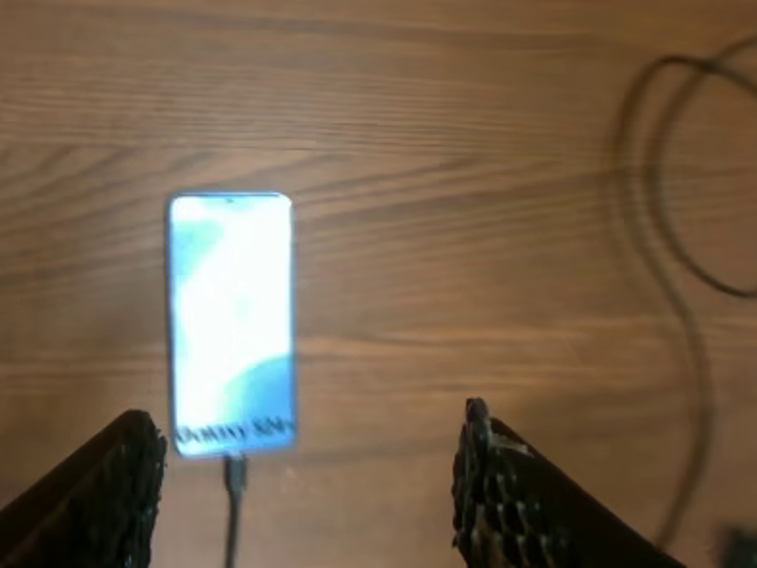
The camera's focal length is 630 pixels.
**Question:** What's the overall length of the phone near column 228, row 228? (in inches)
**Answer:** 6.2 in

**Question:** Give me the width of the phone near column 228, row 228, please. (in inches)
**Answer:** 3.0 in

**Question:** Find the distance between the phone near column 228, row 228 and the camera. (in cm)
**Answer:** 38.7 cm

